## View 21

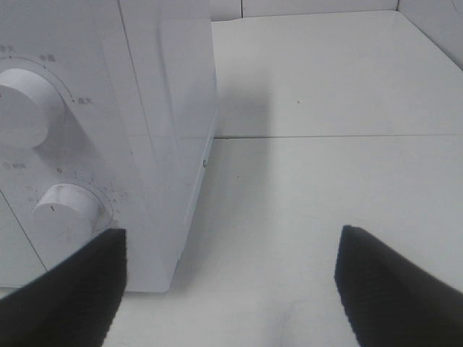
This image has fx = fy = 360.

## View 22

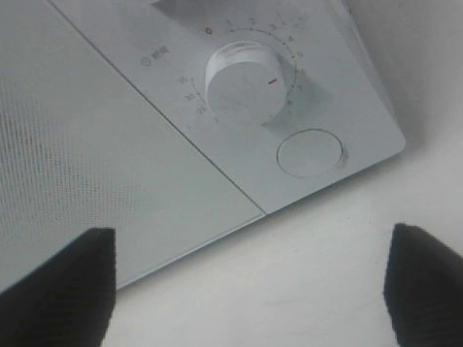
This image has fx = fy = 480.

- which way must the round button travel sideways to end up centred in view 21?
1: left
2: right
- 2
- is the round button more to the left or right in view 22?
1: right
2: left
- 1
